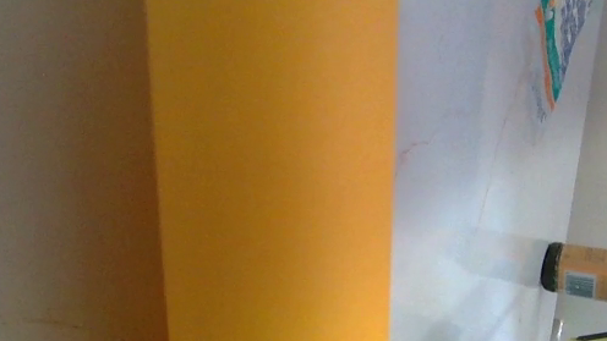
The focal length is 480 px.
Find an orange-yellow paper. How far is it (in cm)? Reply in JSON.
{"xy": [271, 29], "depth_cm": 4.7}
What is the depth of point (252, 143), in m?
0.049
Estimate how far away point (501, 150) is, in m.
0.249
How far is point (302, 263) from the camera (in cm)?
5.2
